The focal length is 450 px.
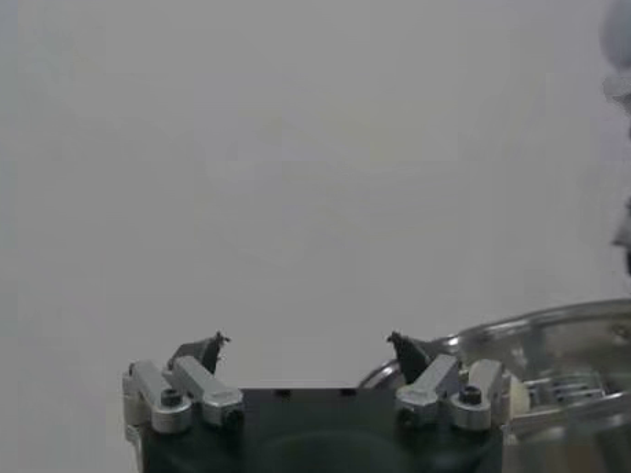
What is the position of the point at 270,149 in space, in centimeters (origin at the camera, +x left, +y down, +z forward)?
(6.7, -12.7, 65.9)

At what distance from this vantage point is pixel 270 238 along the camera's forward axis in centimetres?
65.0

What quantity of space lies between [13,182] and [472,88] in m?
0.687

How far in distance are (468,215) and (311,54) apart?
339 mm

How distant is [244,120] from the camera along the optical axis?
655 mm

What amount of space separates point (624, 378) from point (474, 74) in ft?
1.562

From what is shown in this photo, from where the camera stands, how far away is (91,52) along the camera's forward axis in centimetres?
61.7

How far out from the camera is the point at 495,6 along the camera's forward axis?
74.2 centimetres

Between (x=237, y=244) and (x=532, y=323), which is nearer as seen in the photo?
(x=532, y=323)

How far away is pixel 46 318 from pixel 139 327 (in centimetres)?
12.5

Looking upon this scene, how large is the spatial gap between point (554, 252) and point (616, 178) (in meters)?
0.165

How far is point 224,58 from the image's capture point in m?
0.656

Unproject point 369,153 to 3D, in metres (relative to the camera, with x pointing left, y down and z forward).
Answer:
(-0.079, -0.124, 0.685)

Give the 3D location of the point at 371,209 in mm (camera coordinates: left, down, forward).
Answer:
(-82, -40, 678)

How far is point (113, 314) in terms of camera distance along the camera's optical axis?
0.604m

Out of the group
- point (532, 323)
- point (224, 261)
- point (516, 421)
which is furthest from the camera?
point (224, 261)

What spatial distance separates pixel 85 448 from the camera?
1.943ft

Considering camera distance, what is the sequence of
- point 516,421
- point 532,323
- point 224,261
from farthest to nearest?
point 224,261
point 532,323
point 516,421

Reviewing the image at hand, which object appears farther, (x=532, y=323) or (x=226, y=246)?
(x=226, y=246)

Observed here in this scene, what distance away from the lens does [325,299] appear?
65.7cm

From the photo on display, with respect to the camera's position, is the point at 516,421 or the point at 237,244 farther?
the point at 237,244

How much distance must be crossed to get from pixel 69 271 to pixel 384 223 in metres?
0.451

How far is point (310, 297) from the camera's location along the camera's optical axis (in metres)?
0.654
